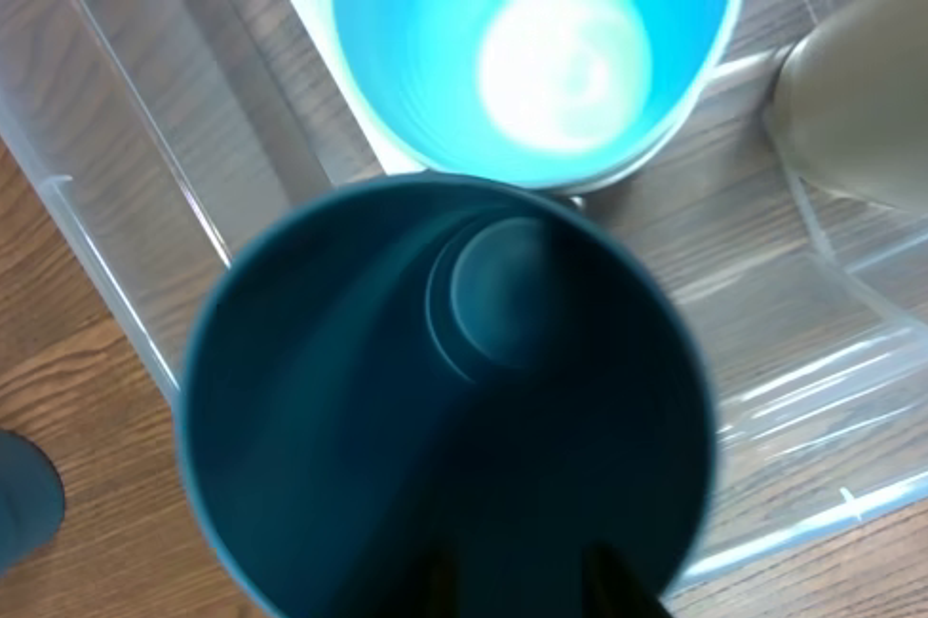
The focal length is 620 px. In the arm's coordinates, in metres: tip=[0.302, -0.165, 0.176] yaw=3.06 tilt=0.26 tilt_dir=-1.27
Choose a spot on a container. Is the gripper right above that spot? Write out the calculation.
Container: at (915, 335)
Spot straight below the gripper: (562, 332)
Offset right in the image ≈ 0.148 m
Offset up in the image ≈ 0.002 m
Image right, in the arm's axes = (cos(yaw), sin(yaw)) = (cos(3.06), sin(3.06)) = (-0.997, 0.082)
Image up, in the arm's axes = (-sin(yaw), cos(yaw)) = (-0.082, -0.997)
Move = offset right × image right + offset up × image up = 0.148 × (-0.997, 0.082) + 0.002 × (-0.082, -0.997) = (-0.148, 0.010) m
Goal = tip + move = (0.302, -0.165) + (-0.148, 0.010) = (0.154, -0.155) m
Distance to move = √((-0.148)² + 0.010²) = 0.148 m
Lined up (within 0.02 m)? 0.148 ≥ 0.02, so no
